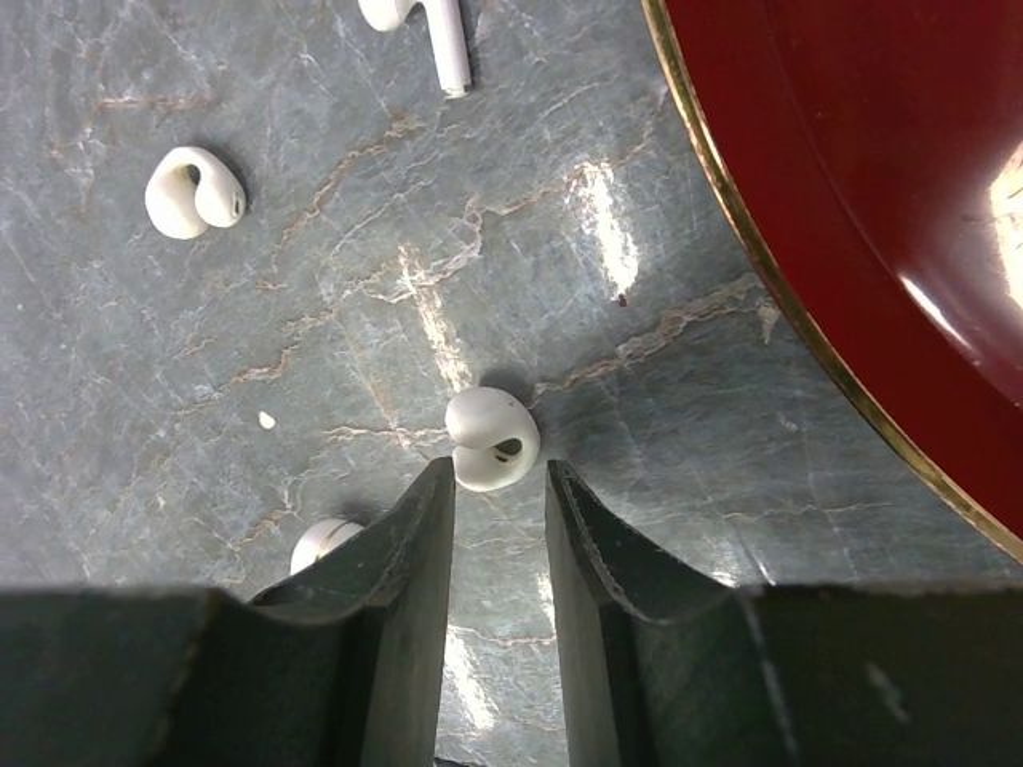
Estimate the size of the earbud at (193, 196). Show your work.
Real span ≈ 2.2 cm
Edges: (178, 147), (204, 229)
Span in pixels = sqrt((204 - 178)^2 + (229 - 147)^2) = 86 px
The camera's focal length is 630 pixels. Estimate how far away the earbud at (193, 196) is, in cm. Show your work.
Distance = focal length * real span / span in pixels = 630 * 2.2 / 86 = 16.1 cm
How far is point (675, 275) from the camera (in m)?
0.12
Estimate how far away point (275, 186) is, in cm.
16.1
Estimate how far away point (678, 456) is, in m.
0.14
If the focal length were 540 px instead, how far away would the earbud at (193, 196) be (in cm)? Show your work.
Distance = focal length * real span / span in pixels = 540 * 2.2 / 86 = 13.8 cm
